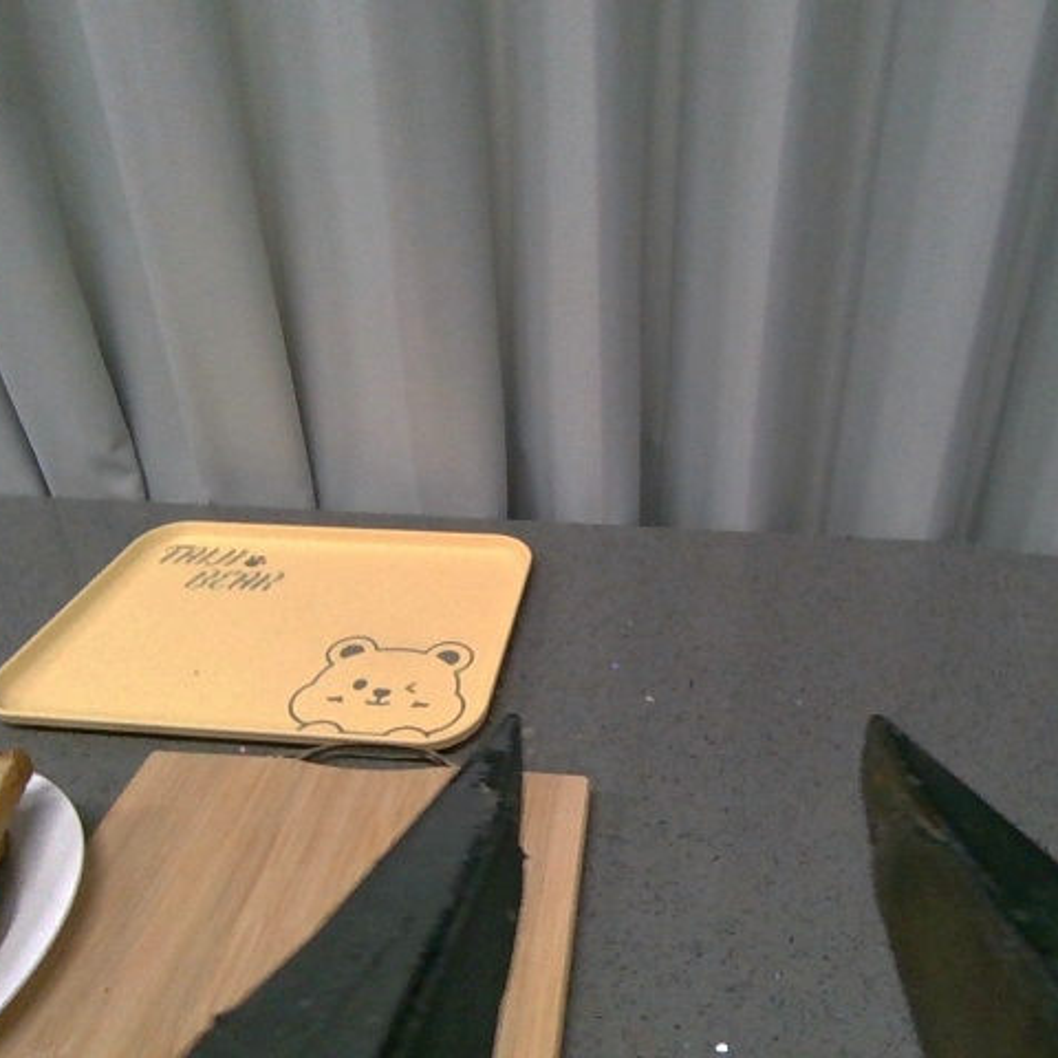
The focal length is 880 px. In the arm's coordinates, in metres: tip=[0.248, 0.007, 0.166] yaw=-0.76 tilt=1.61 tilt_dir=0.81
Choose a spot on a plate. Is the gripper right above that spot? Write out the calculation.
Plate: at (40, 882)
Going straight down, the gripper lands: below the picture
Error right in the picture ~ -0.267 m
Error up in the picture ~ 0.193 m
Picture right, in the arm's axes = (cos(yaw), sin(yaw)) = (cos(-0.76), sin(-0.76)) = (0.725, -0.689)
Picture up, in the arm's axes = (-sin(yaw), cos(yaw)) = (0.689, 0.725)
Move = error right * picture right + error up * picture up = -0.267 * (0.725, -0.689) + 0.193 * (0.689, 0.725) = (-0.061, 0.324) m
Goal = tip + move = (0.248, 0.007) + (-0.061, 0.324) = (0.187, 0.331) m
Length of the move = sqrt((-0.061)**2 + 0.324**2) = 0.330 m
Lined up (within 0.02 m)? 0.330 >= 0.02, so no
